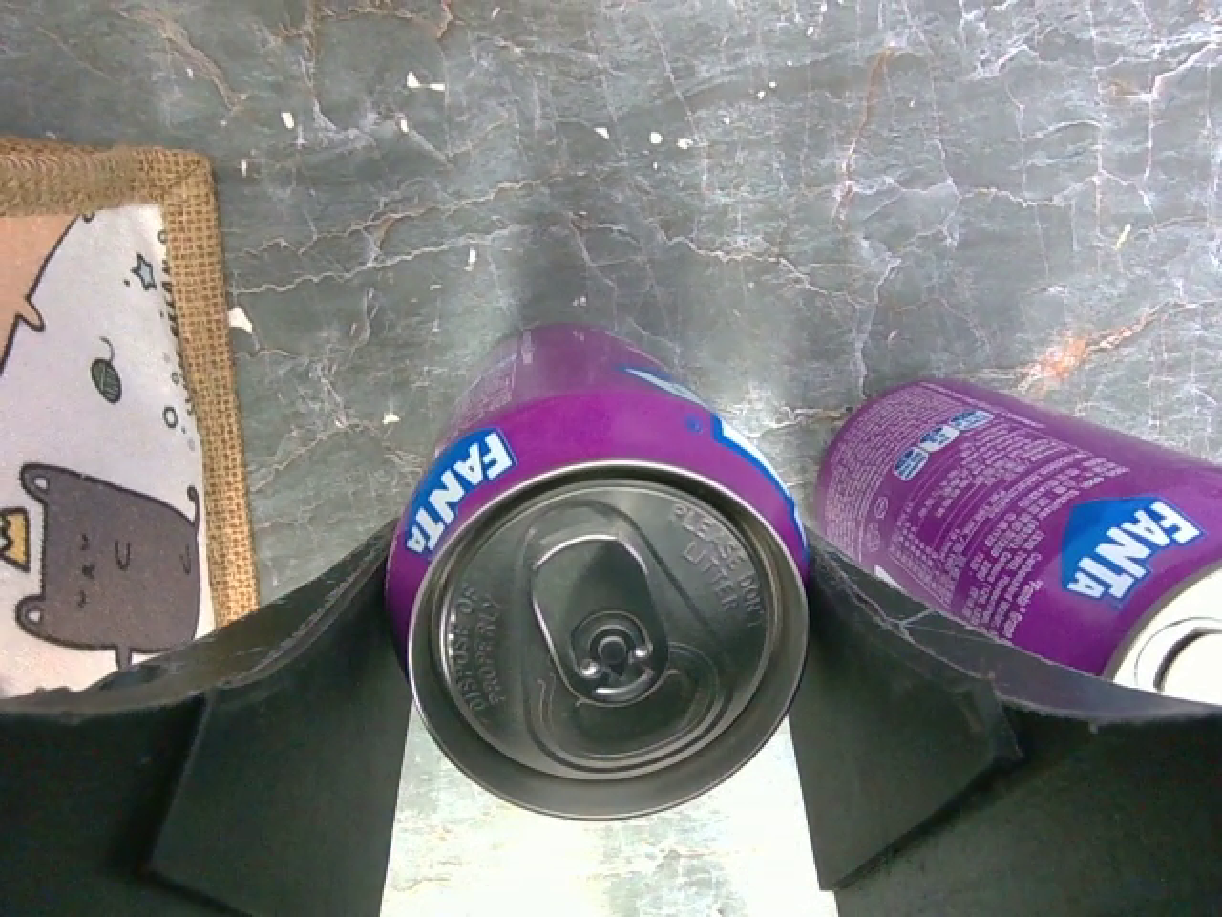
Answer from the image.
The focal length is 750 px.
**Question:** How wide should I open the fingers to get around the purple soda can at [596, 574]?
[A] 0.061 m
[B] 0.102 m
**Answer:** [A] 0.061 m

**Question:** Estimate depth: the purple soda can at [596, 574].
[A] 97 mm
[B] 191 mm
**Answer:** [A] 97 mm

